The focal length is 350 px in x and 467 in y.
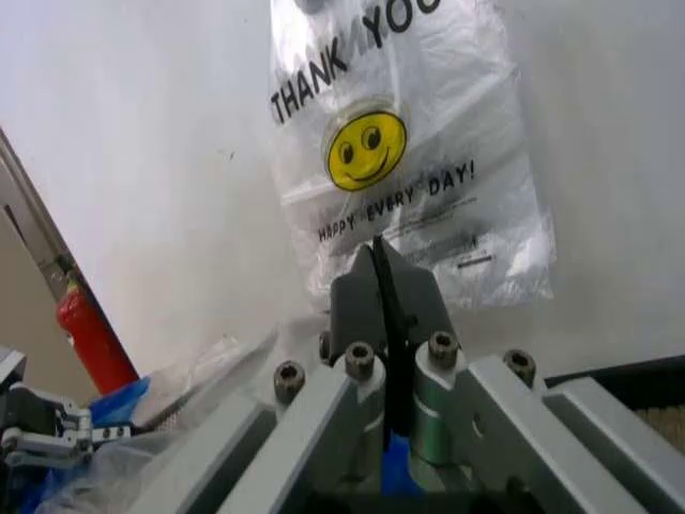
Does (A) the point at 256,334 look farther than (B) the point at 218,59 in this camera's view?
Yes

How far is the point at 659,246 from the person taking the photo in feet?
1.25

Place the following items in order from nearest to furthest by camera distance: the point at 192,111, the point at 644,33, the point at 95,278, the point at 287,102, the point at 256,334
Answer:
the point at 644,33 → the point at 287,102 → the point at 192,111 → the point at 256,334 → the point at 95,278

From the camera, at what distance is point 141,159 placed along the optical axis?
0.62m

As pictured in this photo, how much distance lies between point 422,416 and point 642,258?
0.44 m

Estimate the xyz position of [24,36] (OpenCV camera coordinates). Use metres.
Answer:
(-0.582, -0.306, 0.628)

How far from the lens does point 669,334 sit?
406mm

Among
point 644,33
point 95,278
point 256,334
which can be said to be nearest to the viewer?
point 644,33

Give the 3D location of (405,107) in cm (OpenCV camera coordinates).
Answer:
(6.7, -12.1, 36.9)

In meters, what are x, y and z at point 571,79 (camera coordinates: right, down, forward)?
(0.237, -0.141, 0.360)

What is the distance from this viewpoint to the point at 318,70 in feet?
1.33

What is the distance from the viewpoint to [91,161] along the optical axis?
0.67 m

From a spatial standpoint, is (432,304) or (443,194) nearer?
(432,304)

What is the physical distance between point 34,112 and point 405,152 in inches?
29.95

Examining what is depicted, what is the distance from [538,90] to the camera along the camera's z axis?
1.218 ft

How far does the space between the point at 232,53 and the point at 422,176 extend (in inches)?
11.97

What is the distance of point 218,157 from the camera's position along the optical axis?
21.96 inches

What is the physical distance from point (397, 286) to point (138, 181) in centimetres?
67.3

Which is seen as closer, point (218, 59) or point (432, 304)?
point (432, 304)

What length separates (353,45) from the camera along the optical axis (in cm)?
37.8

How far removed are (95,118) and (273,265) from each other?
393 mm

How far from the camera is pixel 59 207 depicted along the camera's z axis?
29.82 inches

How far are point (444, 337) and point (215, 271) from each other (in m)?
0.61
